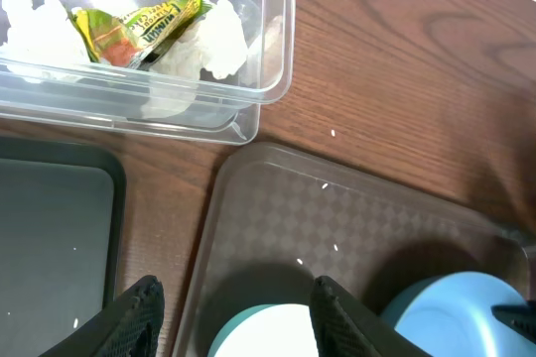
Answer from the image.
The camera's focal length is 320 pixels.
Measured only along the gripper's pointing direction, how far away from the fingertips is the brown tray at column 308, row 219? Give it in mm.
179mm
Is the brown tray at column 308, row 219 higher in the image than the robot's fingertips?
yes
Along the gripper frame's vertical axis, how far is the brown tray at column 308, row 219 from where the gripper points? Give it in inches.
down 3.6in
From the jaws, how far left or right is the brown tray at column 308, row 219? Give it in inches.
right 2.7in
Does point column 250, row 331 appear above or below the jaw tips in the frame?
below
